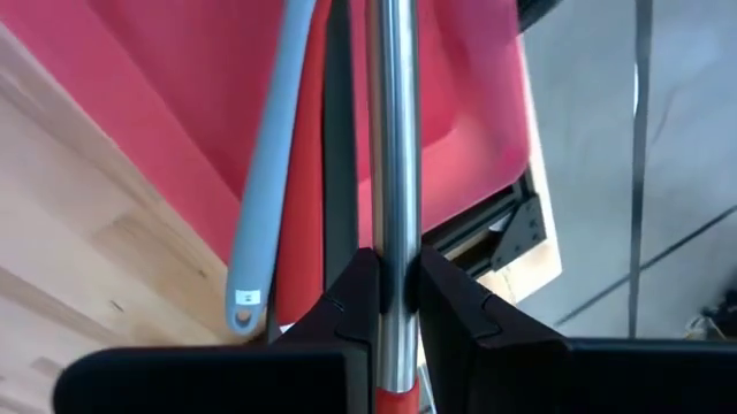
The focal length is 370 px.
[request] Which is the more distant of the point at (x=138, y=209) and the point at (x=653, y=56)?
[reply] The point at (x=653, y=56).
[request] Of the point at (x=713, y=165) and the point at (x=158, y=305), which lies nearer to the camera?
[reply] The point at (x=158, y=305).
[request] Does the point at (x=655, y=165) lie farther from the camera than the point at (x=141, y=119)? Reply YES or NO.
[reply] YES.
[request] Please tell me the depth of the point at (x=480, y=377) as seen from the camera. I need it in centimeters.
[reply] 6.2 centimetres.
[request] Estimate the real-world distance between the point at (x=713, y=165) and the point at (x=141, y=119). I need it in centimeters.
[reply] 272.4 centimetres.
